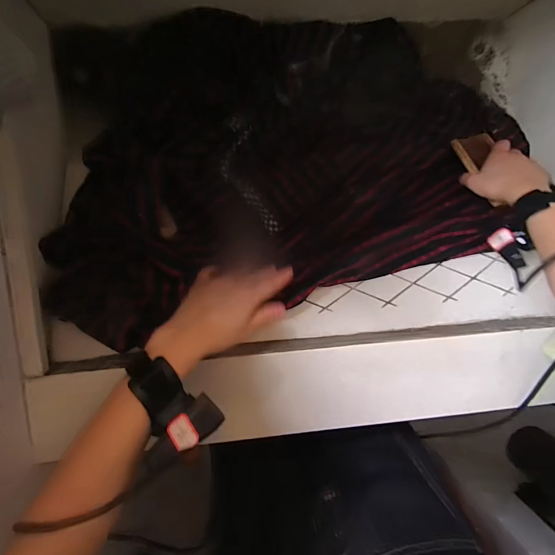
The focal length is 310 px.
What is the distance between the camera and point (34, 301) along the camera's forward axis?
337mm

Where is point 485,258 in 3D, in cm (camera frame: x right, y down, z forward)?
(31.0, -3.3, 49.5)

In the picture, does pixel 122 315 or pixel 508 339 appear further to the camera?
pixel 508 339

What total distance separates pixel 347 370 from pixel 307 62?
1.491 feet

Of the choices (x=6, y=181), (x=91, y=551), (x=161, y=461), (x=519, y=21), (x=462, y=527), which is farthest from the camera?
(x=519, y=21)

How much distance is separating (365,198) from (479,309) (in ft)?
0.73

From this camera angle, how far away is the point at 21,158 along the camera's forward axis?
31.8cm

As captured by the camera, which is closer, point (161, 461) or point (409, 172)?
point (161, 461)

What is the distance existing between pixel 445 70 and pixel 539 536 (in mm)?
1584

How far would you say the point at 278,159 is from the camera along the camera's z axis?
0.47 m

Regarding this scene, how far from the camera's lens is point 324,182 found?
469mm

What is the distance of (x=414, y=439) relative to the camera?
0.50 meters

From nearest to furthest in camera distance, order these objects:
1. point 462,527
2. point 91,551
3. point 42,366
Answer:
1. point 91,551
2. point 42,366
3. point 462,527

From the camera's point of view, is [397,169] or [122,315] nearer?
[122,315]

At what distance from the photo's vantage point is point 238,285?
0.35 metres

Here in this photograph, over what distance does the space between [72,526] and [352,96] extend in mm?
604

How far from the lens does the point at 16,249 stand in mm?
316

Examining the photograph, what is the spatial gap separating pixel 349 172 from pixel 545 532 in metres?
1.55

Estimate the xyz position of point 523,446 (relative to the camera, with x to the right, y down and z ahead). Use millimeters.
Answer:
(911, 616, 1318)

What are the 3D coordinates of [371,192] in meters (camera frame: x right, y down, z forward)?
(0.140, -0.132, 0.470)

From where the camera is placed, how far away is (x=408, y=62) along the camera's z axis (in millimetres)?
481

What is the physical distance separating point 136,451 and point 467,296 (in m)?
0.46

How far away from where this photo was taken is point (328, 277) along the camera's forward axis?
16.52 inches
